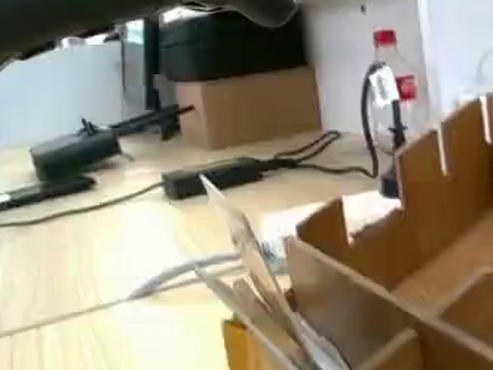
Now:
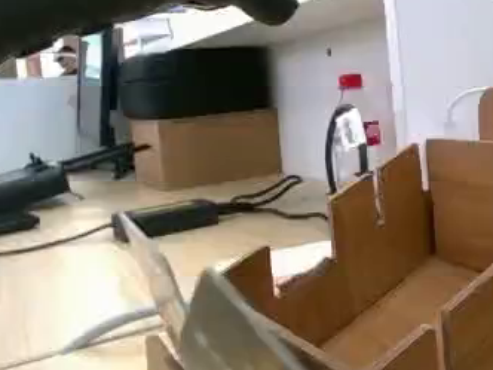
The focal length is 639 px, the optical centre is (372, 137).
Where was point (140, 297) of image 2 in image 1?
[193, 249]
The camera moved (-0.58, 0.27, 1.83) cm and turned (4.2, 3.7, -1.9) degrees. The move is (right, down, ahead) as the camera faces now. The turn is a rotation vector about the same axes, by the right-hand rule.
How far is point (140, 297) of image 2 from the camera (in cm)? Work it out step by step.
Same point in image 1: (193, 249)
Lens distortion: small
With the camera's turn undone = (193, 249) rotated by (-4.2, -3.7, 1.9) degrees = (140, 294)
Shift in y = 294 - 297 = -3 px, too small to triangulate
Depth ≈ 47.0 cm
